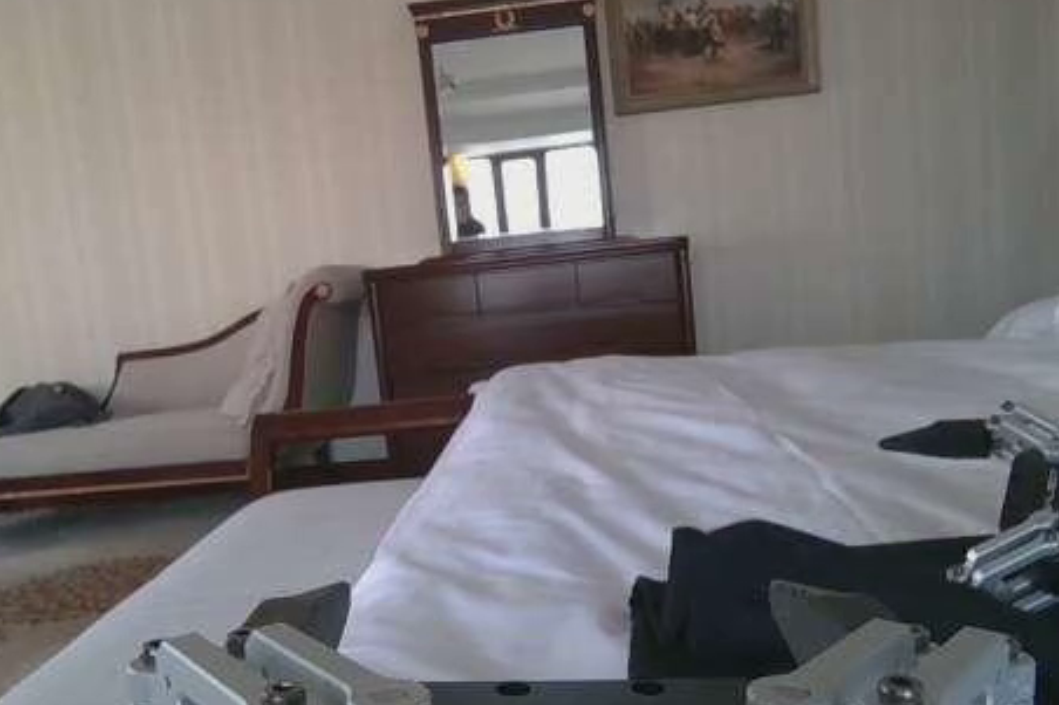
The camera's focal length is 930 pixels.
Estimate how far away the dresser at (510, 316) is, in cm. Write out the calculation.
Real span ≈ 114.2 cm
Endpoints: (375, 335), (689, 292)
Span in pixels = √((689 − 375)² + (335 − 292)²) = 317 px
Distance = focal length × real span / span in pixels = 930 × 114.2 / 317 = 335.0 cm
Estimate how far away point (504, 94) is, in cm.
366.6
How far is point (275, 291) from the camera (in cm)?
386.4
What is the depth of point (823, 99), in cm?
363.3
